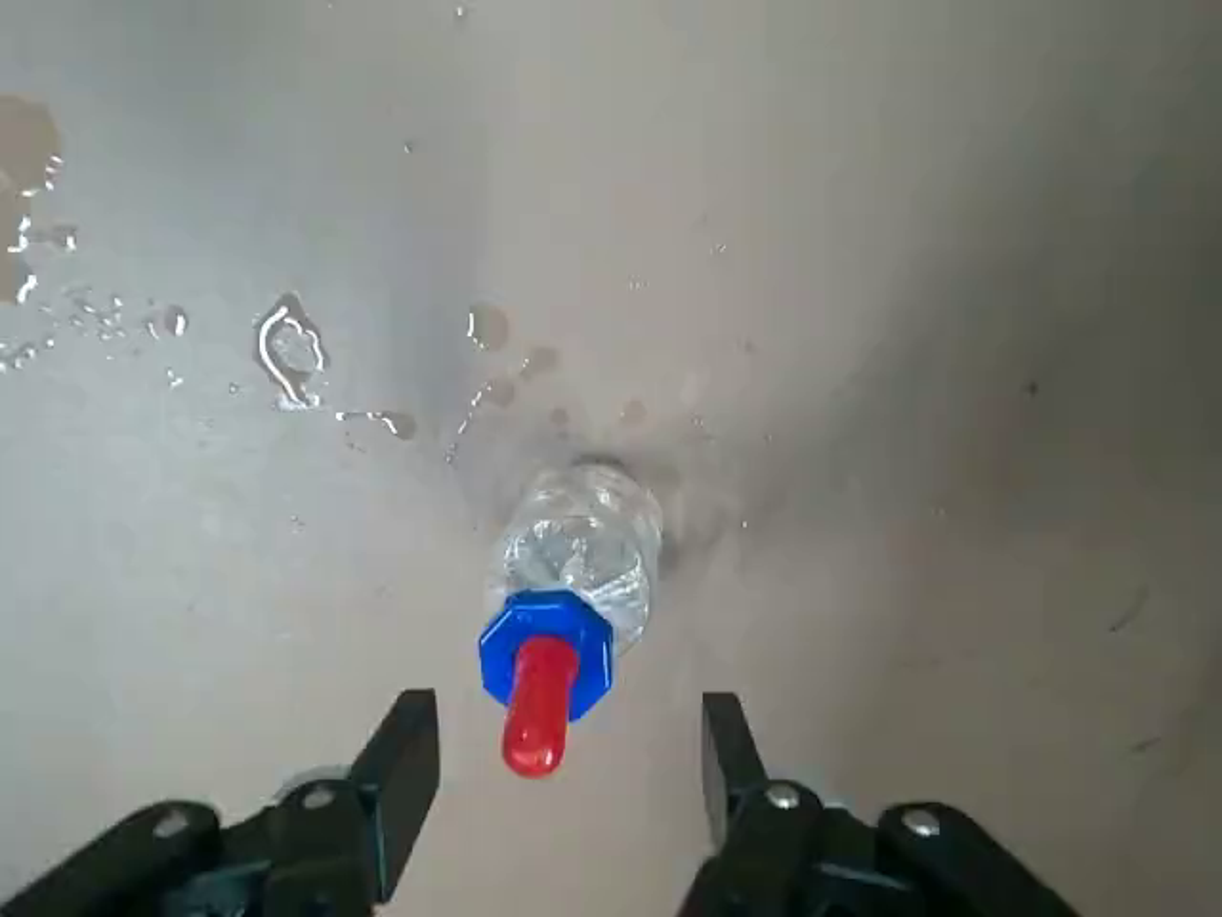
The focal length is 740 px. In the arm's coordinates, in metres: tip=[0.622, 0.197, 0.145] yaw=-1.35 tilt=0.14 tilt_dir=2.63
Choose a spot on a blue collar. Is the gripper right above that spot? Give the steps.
Blue collar: at (573, 627)
Where the gripper would land: (593, 642)
Offset right in the image ≈ -0.005 m
Offset up in the image ≈ 0.004 m
Image right, in the arm's axes = (cos(yaw), sin(yaw)) = (cos(-1.35), sin(-1.35)) = (0.219, -0.976)
Image up, in the arm's axes = (-sin(yaw), cos(yaw)) = (0.976, 0.219)
Move = offset right × image right + offset up × image up = -0.005 × (0.219, -0.976) + 0.004 × (0.976, 0.219) = (0.003, 0.006) m
Goal = tip + move = (0.622, 0.197) + (0.003, 0.006) = (0.625, 0.203) m
Distance to move = √(0.003² + 0.006²) = 0.007 m
Lined up (within 0.02 m)? 0.007 < 0.02, so yes
